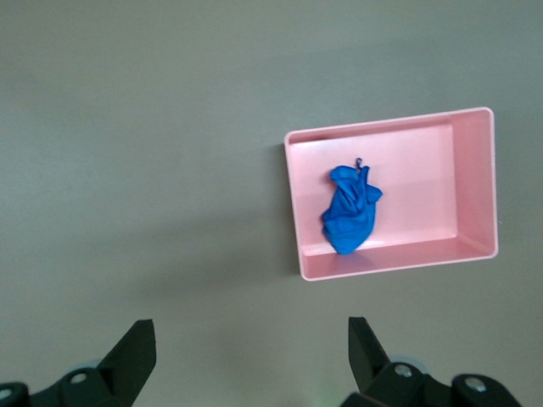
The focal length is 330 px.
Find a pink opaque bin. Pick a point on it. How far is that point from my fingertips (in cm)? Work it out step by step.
Where the fingertips would meet: at (251, 324), depth ≈ 16.4 cm
Pink opaque bin: at (474, 182), depth ≈ 55.9 cm
Ahead = object depth − fingertip depth = 55.9 − 16.4 = 39.5 cm
Right of the fingertips ≈ 35.6 cm
Down from the fingertips ≈ -9.8 cm
Straight-line distance = √(ahead² + right² + down²) = √(39.5² + 35.6² + (-9.8)²) = 54.1 cm
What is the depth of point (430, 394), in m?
0.099
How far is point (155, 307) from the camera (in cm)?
64.8
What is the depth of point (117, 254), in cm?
63.2
